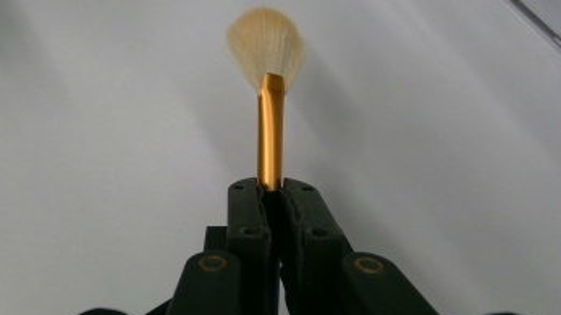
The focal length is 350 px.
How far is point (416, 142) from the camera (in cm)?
14.0
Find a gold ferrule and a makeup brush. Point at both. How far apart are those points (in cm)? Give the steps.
Gold ferrule: at (270, 96), depth ≈ 8.9 cm
Makeup brush: at (264, 39), depth ≈ 9.1 cm
Offset across the image ≈ 1.5 cm
Depth offset = 9.1 - 8.9 = 0.2 cm
Total distance = √(offset across the image² + depth offset²) = √(1.5² + 0.2²) = 1.5 cm
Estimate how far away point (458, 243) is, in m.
0.130
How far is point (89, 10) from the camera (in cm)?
17.7
